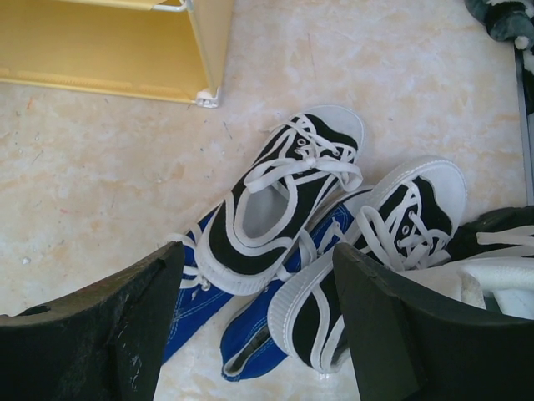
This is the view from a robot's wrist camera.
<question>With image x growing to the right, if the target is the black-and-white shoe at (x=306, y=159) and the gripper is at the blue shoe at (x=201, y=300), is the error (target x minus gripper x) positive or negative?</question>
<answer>positive</answer>
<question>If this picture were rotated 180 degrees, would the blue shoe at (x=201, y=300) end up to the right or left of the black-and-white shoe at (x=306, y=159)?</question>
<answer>right</answer>
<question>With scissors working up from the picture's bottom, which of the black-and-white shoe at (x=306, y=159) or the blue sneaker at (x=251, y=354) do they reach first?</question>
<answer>the blue sneaker</answer>
